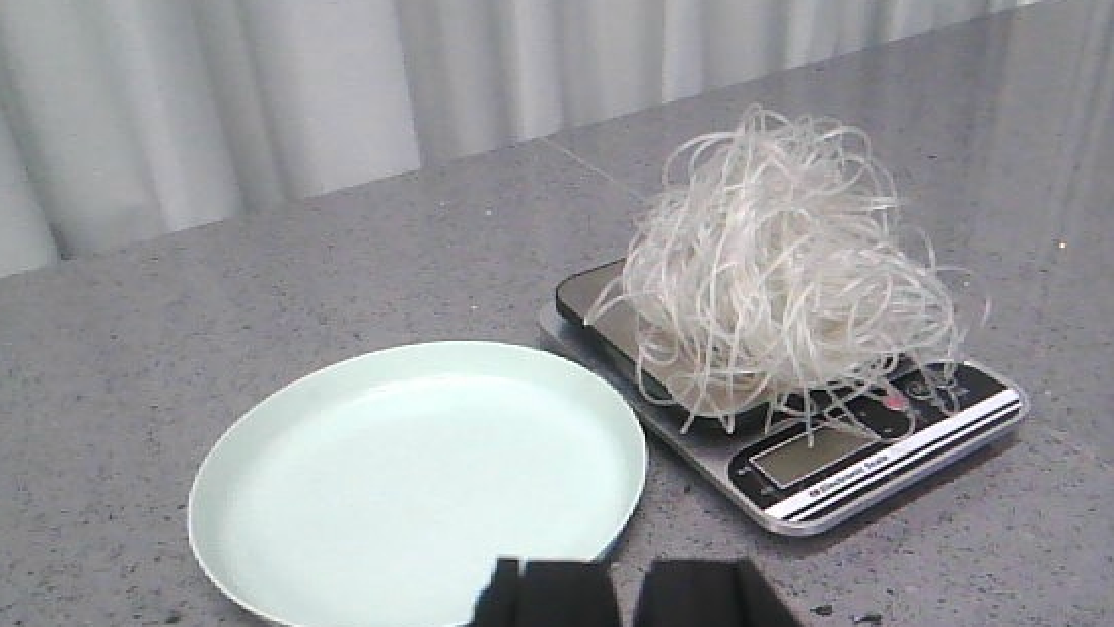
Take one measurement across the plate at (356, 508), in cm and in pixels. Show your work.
True size ≈ 18.0 cm
Opposite edges: (228, 596), (599, 379)
Size in the image = √((599 − 228)² + (596 − 379)²) = 430 px
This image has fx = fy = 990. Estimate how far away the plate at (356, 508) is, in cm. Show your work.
Depth = focal length × true size ÷ size in the image = 990 × 18.0 ÷ 430 = 41.4 cm
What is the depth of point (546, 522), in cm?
40.3
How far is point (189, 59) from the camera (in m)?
0.612
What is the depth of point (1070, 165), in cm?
68.8
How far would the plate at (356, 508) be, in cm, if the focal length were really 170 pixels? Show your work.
Depth = focal length × true size ÷ size in the image = 170 × 18.0 ÷ 430 = 7.1 cm
